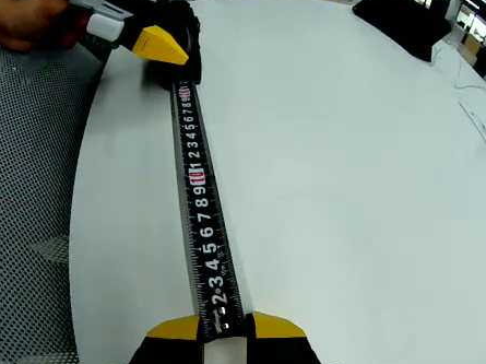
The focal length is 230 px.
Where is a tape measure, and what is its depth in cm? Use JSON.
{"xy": [210, 261], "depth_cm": 12.2}
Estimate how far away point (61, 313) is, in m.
0.14
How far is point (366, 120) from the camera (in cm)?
18.8
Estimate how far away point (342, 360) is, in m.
0.11
